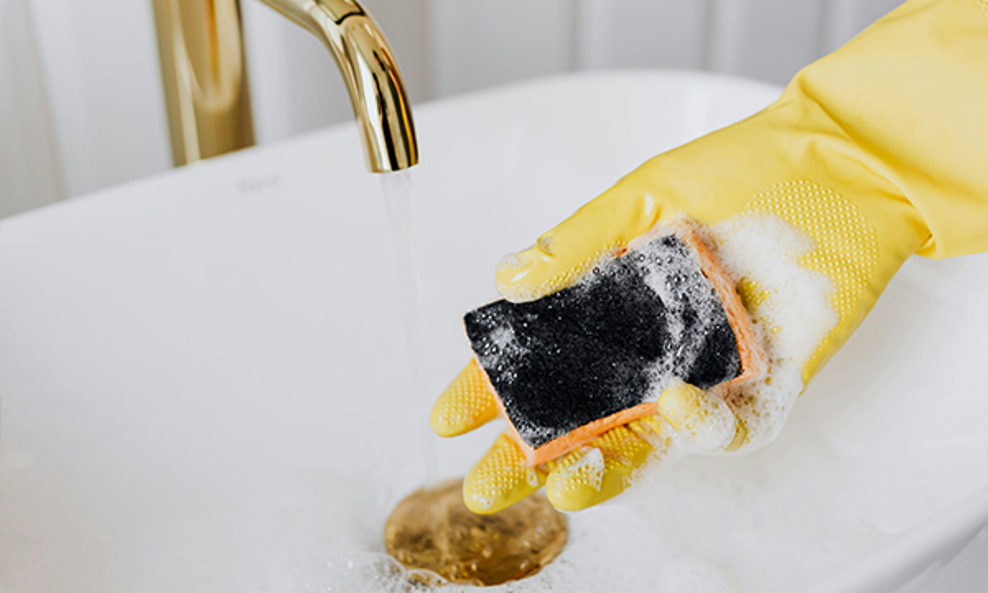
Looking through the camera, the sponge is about 60 cm away.
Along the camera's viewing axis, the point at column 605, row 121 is 84 cm out.
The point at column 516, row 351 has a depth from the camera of 60 cm.
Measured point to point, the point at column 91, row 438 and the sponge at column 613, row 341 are 25 cm apart.
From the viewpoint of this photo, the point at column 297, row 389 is 78 cm away.
